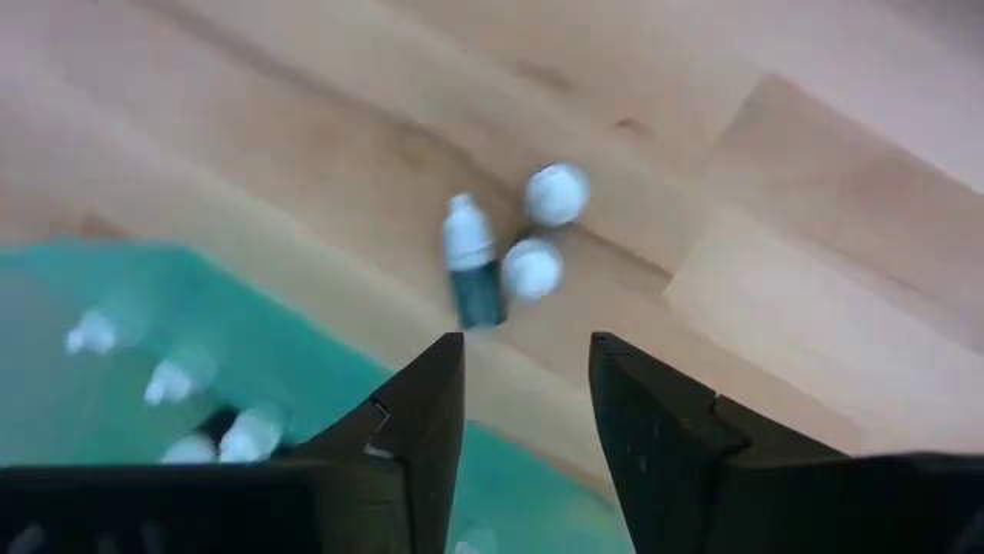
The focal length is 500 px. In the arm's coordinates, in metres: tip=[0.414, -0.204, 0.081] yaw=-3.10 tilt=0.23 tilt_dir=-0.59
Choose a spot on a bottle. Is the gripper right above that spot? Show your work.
Bottle: at (469, 260)
Where the gripper would land: (551, 299)
Error right in the image ≈ -0.030 m
Error up in the image ≈ 0.008 m
Image right, in the arm's axes = (cos(yaw), sin(yaw)) = (cos(-3.10), sin(-3.10)) = (-0.999, -0.042)
Image up, in the arm's axes = (-sin(yaw), cos(yaw)) = (0.042, -0.999)
Move = error right × image right + error up × image up = -0.030 × (-0.999, -0.042) + 0.008 × (0.042, -0.999) = (0.030, -0.007) m
Target = tip + move = (0.414, -0.204) + (0.030, -0.007) = (0.444, -0.211) m
Length of the move = √(0.030² + (-0.007)²) = 0.031 m
Lined up (within 0.02 m)? 0.031 ≥ 0.02, so no
